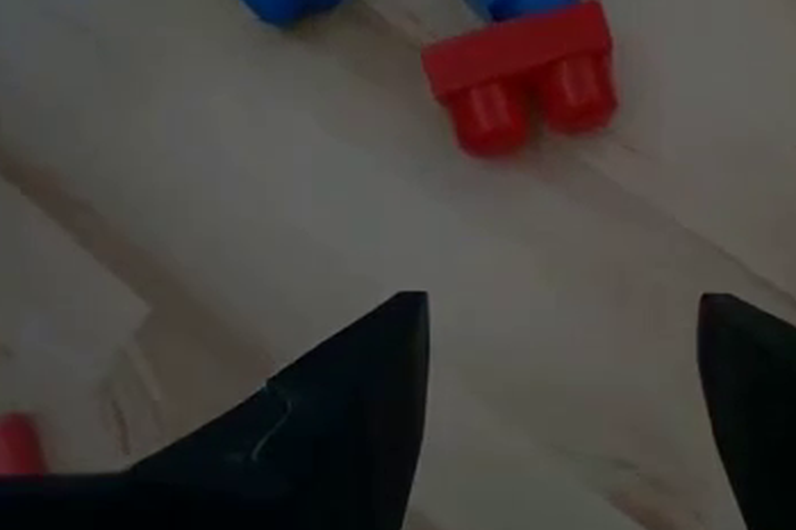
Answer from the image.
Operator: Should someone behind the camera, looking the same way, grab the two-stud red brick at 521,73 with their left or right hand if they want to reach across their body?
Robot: Left.
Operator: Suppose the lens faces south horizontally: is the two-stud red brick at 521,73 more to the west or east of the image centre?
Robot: West.
